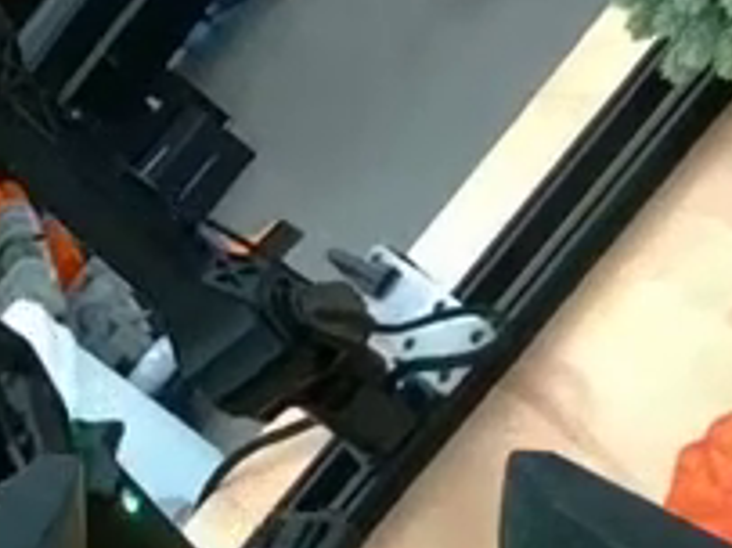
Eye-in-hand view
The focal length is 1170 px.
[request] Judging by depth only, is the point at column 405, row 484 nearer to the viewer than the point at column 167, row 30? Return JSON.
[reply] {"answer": true}
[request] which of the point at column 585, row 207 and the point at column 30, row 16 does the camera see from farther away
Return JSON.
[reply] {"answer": "point at column 30, row 16"}
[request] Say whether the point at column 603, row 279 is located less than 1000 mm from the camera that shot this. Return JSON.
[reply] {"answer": true}
